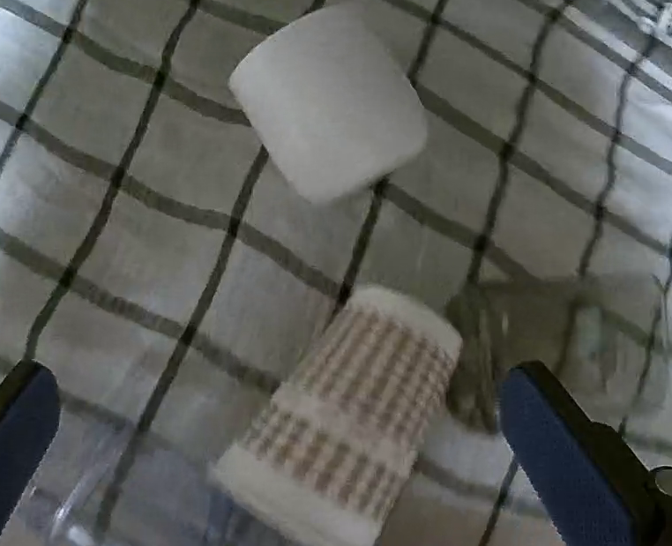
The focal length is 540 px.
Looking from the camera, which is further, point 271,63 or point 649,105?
point 649,105

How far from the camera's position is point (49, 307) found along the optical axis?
0.731ft

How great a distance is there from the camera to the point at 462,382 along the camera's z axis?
0.685ft

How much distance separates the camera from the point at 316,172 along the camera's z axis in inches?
8.17

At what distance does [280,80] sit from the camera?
0.192 meters

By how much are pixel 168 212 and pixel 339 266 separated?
8.1cm

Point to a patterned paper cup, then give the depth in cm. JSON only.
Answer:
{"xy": [340, 425], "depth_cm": 18.1}

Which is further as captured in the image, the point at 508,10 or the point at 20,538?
the point at 508,10

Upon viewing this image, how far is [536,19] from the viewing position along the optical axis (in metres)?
0.277

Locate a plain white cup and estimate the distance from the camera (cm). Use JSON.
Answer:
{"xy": [329, 99], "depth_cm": 19.2}

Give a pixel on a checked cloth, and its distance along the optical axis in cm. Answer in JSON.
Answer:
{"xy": [93, 134], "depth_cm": 23.4}

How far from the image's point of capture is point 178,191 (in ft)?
0.781

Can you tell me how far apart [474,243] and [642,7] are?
0.642 feet

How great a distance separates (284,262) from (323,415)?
8.3 centimetres

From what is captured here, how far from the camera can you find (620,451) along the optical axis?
79 millimetres

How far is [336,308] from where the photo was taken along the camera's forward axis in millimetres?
245

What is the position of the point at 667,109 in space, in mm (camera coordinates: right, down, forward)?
(213, -95, 287)

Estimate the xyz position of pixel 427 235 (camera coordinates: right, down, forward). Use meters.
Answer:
(0.043, -0.017, 0.254)

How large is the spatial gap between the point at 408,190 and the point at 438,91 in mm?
56

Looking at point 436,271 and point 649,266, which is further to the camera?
point 649,266
